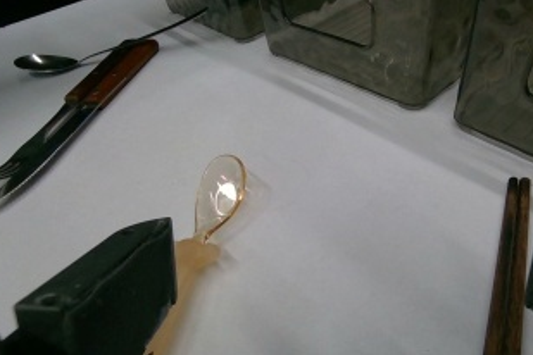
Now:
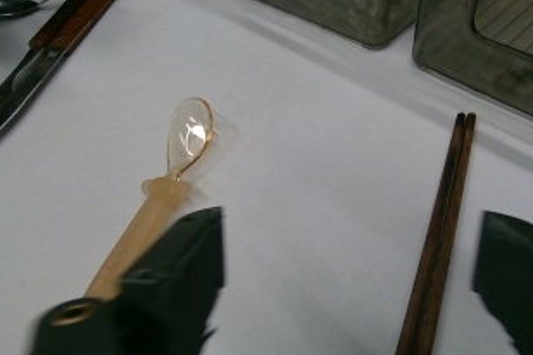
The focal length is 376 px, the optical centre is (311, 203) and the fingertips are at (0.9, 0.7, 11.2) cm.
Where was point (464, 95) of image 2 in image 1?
[514, 158]
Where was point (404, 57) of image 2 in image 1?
[445, 118]
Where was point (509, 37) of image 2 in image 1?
out of view
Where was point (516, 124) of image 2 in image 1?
out of view
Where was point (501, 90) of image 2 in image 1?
out of view
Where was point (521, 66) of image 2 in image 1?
out of view
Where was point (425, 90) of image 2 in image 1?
[470, 152]
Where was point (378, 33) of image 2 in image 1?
[416, 93]
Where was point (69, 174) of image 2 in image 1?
[90, 232]
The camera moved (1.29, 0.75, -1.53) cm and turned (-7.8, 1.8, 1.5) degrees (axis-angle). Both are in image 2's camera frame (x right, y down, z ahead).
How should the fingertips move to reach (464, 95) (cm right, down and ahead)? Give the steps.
Same point in image 1: (514, 158)
Lens distortion: small
Without the rotation = (514, 158) rotated by (7.8, -1.8, -1.5) degrees = (502, 101)
Parallax in x = 502 - 464 = 38 px
Pixels from centre = 502 - 311 = 191 px
Depth = (focal length * move right - pixels from centre * move ahead) / parallax = (376 * 1.29 - 191 * (-1.53)) / 38 = (485.04 - (-292.23)) / 38 = 777.27 / 38 = 20.5 cm
Right of the camera = (x - centre x) * depth / focal length = (464 - 311) * 20.5 / 376 = 8.3 cm
Down from the camera = (y - centre y) * depth / focal length = (95 - 203) * 20.5 / 376 = -5.9 cm
From the fingertips = (right, down, depth) - fingertips = (8.3, -5.9, 20.5) - (0.9, 0.7, 11.2) = (7.4, -6.6, 9.3) cm
Between the fingers? no
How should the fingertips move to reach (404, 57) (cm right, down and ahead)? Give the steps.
Same point in image 1: (445, 118)
Lens distortion: small
Without the rotation = (445, 118) rotated by (7.8, -1.8, -1.5) degrees = (434, 60)
Parallax in x = 434 - 404 = 30 px
Pixels from centre = 434 - 311 = 123 px
Depth = (focal length * move right - pixels from centre * move ahead) / parallax = (376 * 1.29 - 123 * (-1.53)) / 30 = (485.04 - (-188.19)) / 30 = 673.23 / 30 = 22.4 cm
Right of the camera = (x - centre x) * depth / focal length = (404 - 311) * 22.4 / 376 = 5.5 cm
Down from the camera = (y - centre y) * depth / focal length = (57 - 203) * 22.4 / 376 = -8.7 cm
From the fingertips = (right, down, depth) - fingertips = (5.5, -8.7, 22.4) - (0.9, 0.7, 11.2) = (4.6, -9.4, 11.2) cm
Between the fingers? no
